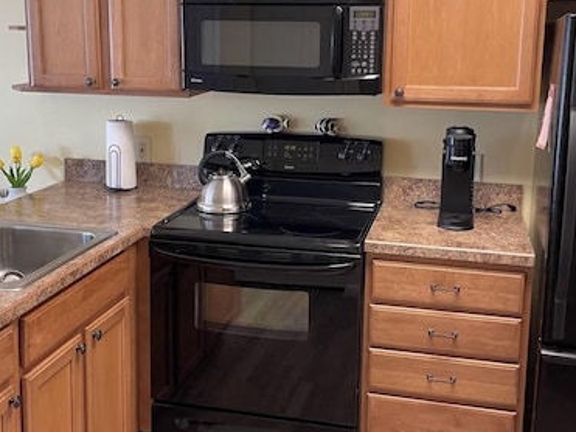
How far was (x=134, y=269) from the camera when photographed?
8.08 ft

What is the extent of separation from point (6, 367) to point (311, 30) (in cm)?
136

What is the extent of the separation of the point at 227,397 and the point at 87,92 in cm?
118

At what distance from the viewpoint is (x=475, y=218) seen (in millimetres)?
2628

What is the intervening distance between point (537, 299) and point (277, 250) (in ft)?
3.07

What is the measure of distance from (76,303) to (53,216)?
55cm

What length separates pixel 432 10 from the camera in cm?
240

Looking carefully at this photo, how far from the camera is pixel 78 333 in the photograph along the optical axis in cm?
214

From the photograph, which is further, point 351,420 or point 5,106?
point 5,106

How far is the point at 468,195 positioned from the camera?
8.20 feet

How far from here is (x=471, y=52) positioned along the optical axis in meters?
2.41

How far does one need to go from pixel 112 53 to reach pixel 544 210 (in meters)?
1.55

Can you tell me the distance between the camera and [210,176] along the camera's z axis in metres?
2.75

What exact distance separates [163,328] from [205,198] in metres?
0.46

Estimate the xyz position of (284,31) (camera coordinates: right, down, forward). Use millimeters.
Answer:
(-10, -605, 2452)

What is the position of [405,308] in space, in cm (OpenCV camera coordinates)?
(36, 28, 236)

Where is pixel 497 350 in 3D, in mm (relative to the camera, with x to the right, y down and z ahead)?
(630, 401, 2330)

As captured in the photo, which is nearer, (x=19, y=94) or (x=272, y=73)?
(x=272, y=73)

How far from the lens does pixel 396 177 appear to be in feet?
9.30

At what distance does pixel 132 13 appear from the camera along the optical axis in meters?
2.60

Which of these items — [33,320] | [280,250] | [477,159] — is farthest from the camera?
[477,159]

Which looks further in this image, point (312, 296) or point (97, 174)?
point (97, 174)

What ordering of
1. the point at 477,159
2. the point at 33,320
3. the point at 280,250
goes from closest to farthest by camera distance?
the point at 33,320, the point at 280,250, the point at 477,159
